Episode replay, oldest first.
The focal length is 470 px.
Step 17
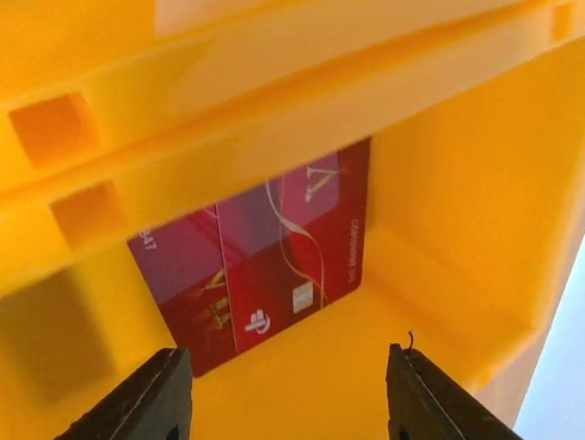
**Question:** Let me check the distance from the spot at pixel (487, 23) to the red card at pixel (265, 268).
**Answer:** Just about 3.5 inches.

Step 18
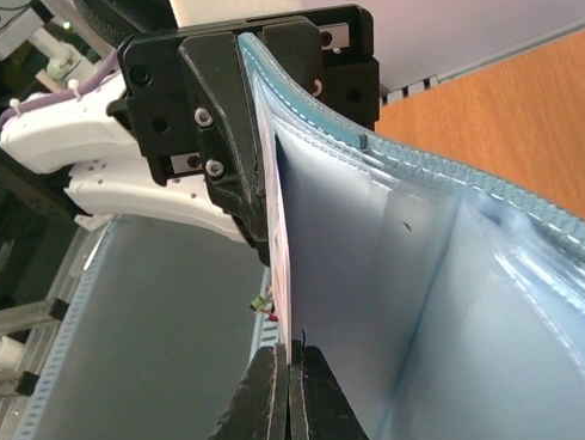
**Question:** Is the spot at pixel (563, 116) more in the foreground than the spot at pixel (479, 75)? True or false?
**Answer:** true

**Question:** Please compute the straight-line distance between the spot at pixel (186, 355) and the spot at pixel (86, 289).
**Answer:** Looks like 10.9 inches.

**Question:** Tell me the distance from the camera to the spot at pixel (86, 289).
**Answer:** 28.7 inches, roughly.

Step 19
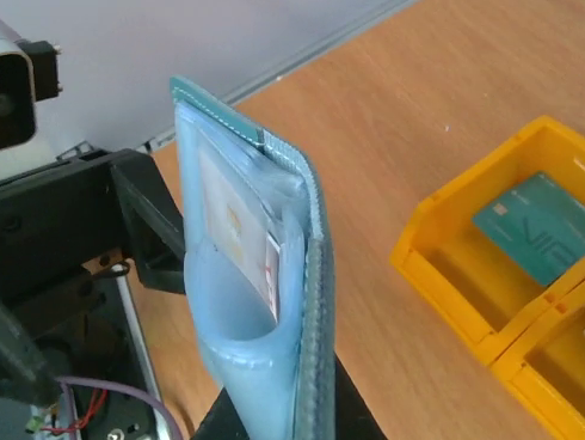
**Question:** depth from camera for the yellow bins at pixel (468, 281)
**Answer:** Around 16.6 inches.

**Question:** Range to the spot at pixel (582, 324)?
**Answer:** 14.9 inches or so.

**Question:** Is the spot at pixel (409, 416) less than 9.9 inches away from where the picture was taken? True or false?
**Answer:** false

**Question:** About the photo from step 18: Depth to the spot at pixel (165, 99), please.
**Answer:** Approximately 7.0 inches.

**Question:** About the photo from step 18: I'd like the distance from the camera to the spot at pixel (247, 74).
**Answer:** It's roughly 5.6 inches from the lens.

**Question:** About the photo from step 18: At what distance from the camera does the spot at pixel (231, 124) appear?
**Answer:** 5.3 inches from the camera.

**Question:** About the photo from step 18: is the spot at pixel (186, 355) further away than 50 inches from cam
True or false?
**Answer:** false

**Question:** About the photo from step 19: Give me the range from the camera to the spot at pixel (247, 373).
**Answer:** Estimated at 2.7 inches.

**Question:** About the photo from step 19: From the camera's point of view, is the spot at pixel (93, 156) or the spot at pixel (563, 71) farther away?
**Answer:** The spot at pixel (563, 71), by depth.

